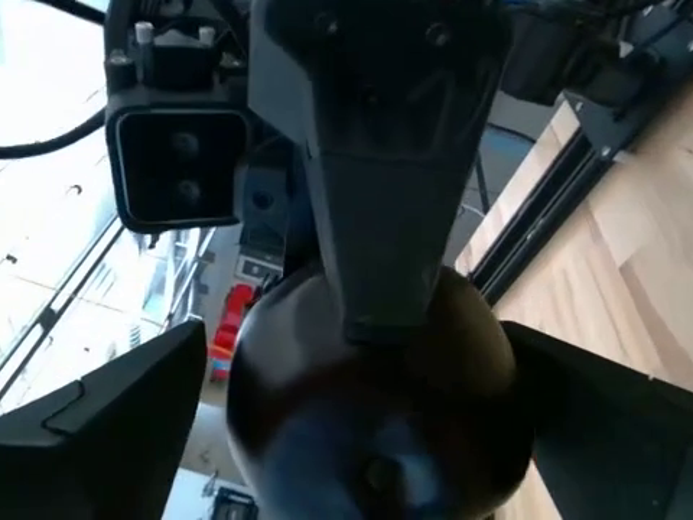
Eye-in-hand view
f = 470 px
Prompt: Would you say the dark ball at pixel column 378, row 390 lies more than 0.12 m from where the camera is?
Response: Nope

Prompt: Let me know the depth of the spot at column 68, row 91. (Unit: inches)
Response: That's 137.8 in.

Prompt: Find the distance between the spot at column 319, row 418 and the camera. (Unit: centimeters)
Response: Looks like 7.3 cm.

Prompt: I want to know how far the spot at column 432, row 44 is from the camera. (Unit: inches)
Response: Estimated at 4.1 in.

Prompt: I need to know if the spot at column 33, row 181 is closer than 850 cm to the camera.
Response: Yep

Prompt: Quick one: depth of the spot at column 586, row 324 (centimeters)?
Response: It's 46.9 cm away.

